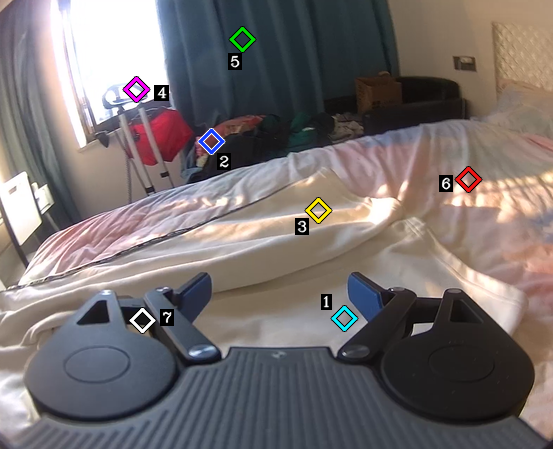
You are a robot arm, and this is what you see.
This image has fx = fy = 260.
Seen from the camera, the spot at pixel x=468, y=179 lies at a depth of 0.430 m.
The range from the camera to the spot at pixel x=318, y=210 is 0.466 m.
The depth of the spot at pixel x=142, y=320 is 0.084 m.
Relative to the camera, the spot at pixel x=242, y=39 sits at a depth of 1.292 m.
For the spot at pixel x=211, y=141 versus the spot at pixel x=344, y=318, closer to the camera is the spot at pixel x=344, y=318.
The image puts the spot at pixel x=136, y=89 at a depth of 1.090 m.
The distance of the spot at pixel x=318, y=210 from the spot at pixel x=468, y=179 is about 0.330 m.
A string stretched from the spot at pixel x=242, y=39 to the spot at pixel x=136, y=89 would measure 0.707 m.
